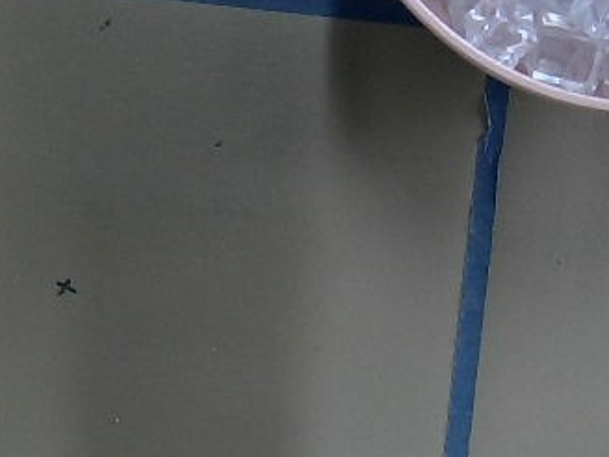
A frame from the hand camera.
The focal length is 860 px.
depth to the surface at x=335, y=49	35.8 cm
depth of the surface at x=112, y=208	36.8 cm
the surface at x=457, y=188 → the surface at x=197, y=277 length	11.3 cm
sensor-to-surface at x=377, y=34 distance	35.6 cm
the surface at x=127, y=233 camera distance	36.7 cm
